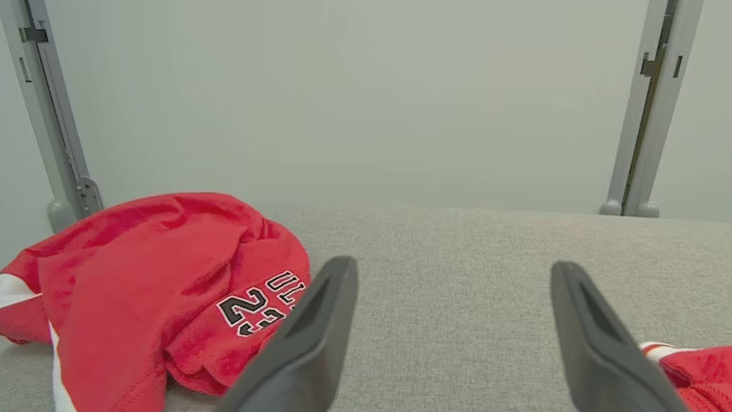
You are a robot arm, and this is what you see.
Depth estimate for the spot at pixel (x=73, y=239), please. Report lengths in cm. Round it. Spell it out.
Forty centimetres
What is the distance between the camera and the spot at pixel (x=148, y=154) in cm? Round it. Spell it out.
Ninety-five centimetres
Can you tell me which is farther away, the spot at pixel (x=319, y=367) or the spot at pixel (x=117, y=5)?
The spot at pixel (x=117, y=5)
